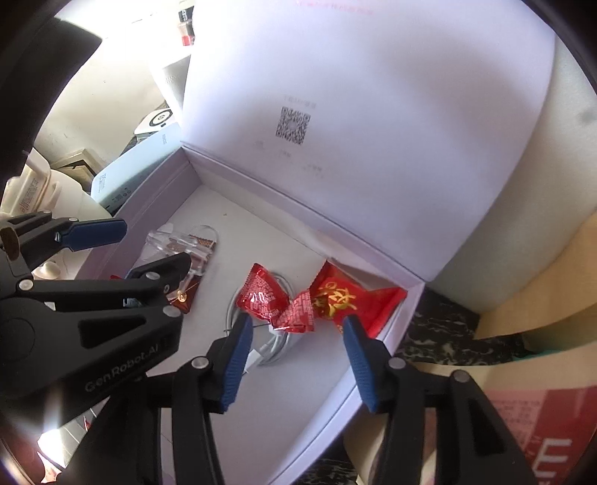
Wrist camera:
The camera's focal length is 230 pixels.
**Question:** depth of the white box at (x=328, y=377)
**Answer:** 14.8 cm.

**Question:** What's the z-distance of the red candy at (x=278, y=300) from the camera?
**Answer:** 14.5 cm.

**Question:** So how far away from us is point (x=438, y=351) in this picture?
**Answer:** 15.3 cm.

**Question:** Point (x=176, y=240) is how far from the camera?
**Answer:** 18.4 cm.

